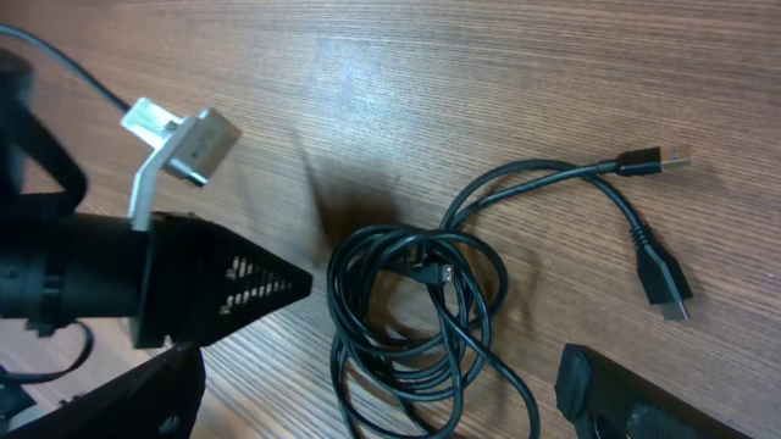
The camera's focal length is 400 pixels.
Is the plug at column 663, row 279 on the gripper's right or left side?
right
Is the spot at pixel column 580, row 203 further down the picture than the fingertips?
no
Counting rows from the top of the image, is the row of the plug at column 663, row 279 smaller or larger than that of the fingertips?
smaller
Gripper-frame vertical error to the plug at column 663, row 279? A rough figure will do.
4 cm down
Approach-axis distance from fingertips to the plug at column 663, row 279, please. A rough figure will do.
10 cm
